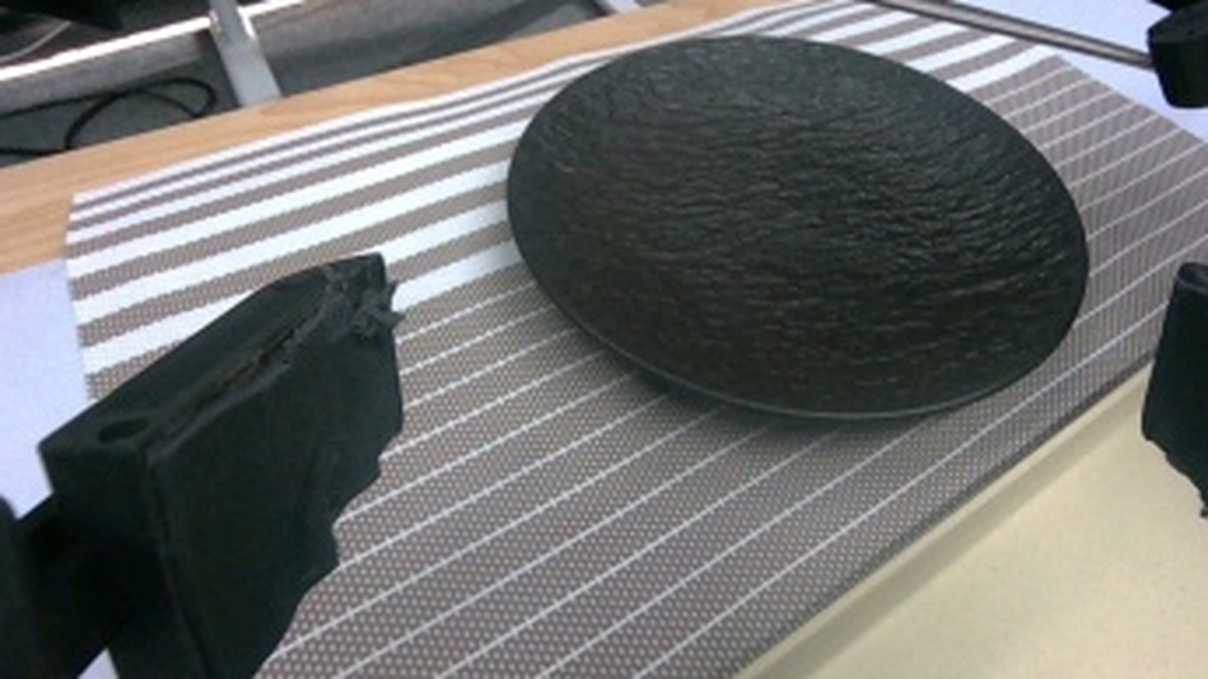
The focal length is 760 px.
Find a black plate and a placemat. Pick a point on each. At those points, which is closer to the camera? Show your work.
Black plate: pixel (796, 225), depth ≈ 28.6 cm
Placemat: pixel (604, 530), depth ≈ 20.4 cm
Depths: 20.4 < 28.6
Closer to the camera: placemat
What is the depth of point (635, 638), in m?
0.18
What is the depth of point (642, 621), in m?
0.19
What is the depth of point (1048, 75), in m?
0.40
